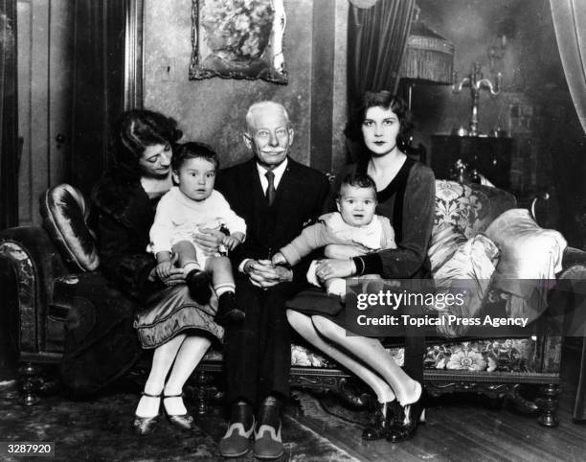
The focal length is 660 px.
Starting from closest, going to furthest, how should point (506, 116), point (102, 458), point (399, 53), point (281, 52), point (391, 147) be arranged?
point (102, 458) → point (391, 147) → point (399, 53) → point (281, 52) → point (506, 116)

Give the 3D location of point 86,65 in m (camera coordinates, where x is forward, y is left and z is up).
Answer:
(5.11, 1.61, 1.29)

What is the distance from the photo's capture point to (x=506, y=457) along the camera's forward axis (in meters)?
2.69

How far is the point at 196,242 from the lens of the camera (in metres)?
3.11

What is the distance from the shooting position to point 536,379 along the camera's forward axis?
308cm

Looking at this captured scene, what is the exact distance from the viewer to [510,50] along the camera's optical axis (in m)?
6.28

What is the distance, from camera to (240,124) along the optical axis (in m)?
4.93

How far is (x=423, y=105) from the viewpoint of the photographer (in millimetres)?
6348

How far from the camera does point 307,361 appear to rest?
309 cm

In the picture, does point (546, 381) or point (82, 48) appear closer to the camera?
point (546, 381)

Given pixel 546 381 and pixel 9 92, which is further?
pixel 9 92

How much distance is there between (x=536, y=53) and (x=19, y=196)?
483 centimetres

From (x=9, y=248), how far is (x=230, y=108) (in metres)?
2.14

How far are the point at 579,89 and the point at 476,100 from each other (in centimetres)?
311

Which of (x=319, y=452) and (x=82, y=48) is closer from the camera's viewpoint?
(x=319, y=452)

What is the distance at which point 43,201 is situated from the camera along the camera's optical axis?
3.39m

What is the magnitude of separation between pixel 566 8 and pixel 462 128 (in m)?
2.81

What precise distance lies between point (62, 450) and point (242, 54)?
3187 mm

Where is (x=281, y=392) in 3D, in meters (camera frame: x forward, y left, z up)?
(2.76, 0.05, -0.68)

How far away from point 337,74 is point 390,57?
597 mm

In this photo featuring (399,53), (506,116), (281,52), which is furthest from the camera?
(506,116)

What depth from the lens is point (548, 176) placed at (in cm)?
580

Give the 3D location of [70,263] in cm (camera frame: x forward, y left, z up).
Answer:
(338, 115, -16)
